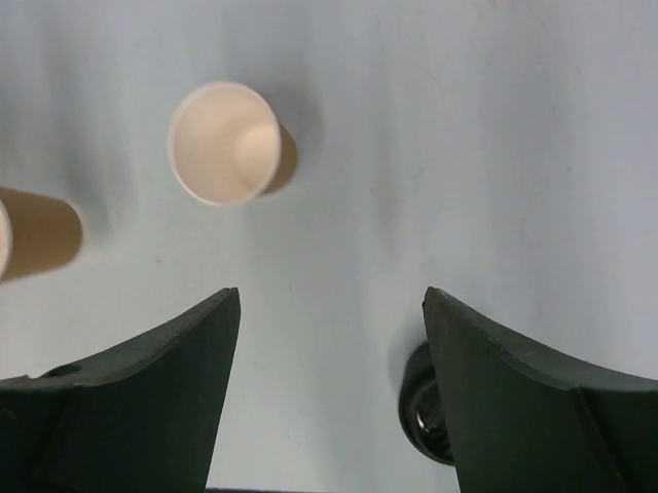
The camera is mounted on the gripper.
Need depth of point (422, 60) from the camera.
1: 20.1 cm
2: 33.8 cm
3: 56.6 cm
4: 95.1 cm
2
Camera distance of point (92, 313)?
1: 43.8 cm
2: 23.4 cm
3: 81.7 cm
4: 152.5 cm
1
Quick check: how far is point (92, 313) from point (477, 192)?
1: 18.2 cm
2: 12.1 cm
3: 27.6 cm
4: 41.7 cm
4
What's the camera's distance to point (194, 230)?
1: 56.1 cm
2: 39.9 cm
2
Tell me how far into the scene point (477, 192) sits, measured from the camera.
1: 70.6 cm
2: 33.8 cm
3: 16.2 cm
2
